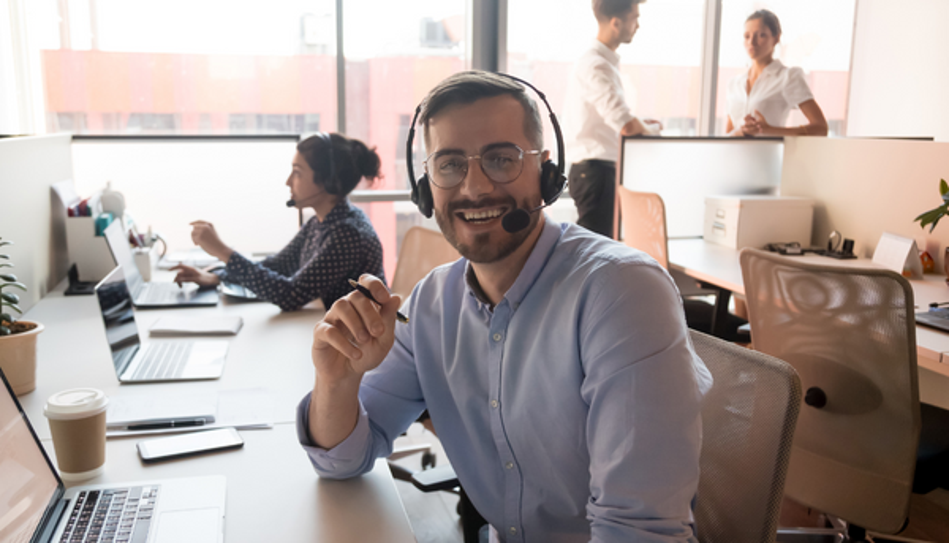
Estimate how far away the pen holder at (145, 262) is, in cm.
258.2
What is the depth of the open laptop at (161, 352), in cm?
160.7
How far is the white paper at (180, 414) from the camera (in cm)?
133.5
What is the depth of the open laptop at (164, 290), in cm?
229.3
